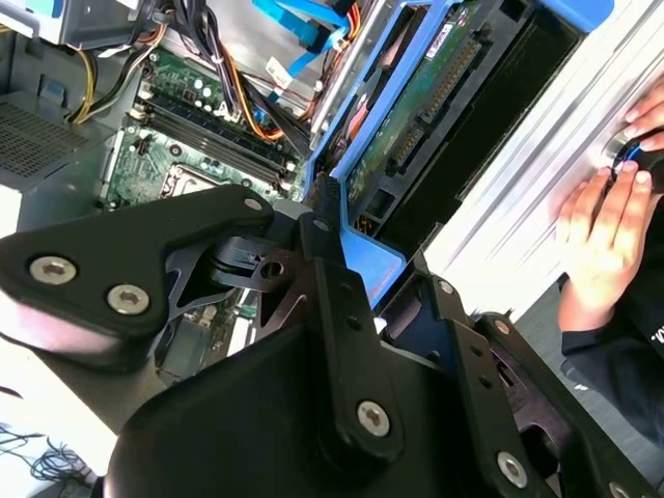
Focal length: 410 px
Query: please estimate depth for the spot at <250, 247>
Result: 10.6 centimeters
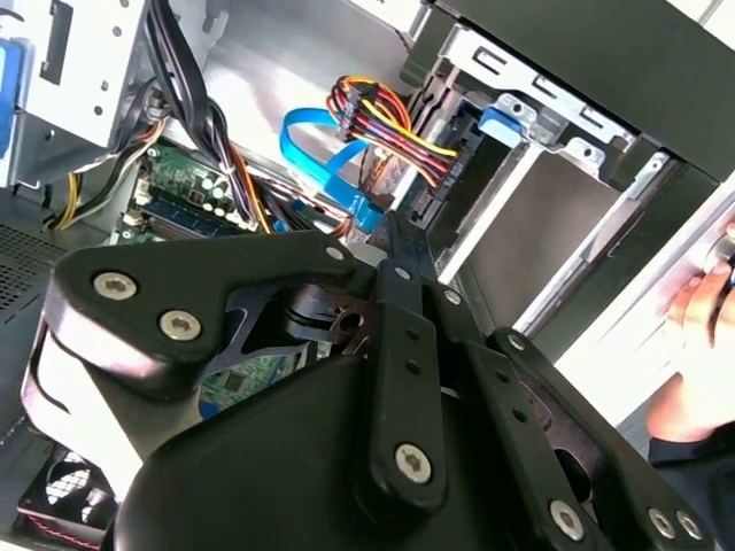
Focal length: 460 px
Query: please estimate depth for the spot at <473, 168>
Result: 19.2 centimeters
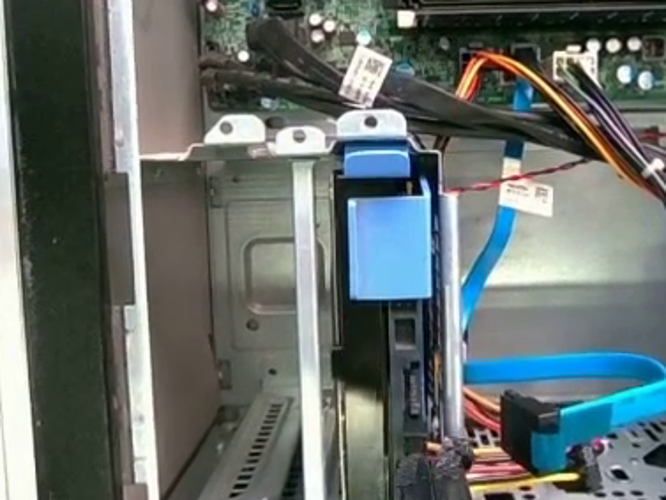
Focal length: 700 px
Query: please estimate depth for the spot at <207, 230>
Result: 33.1 centimeters
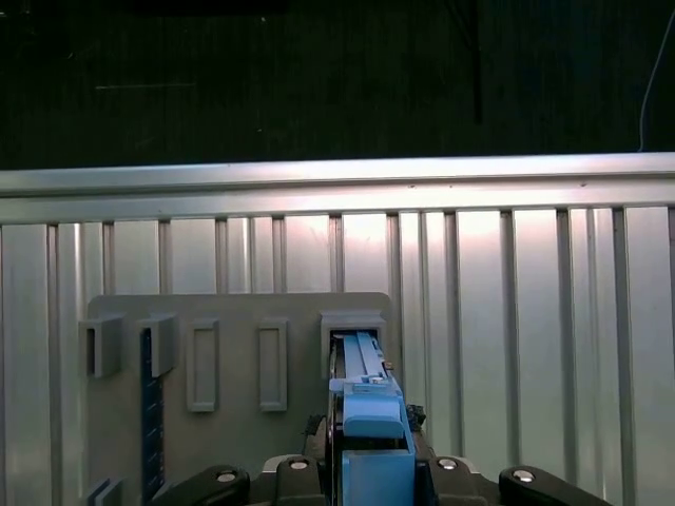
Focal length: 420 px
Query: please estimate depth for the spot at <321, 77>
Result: 108.4 centimeters
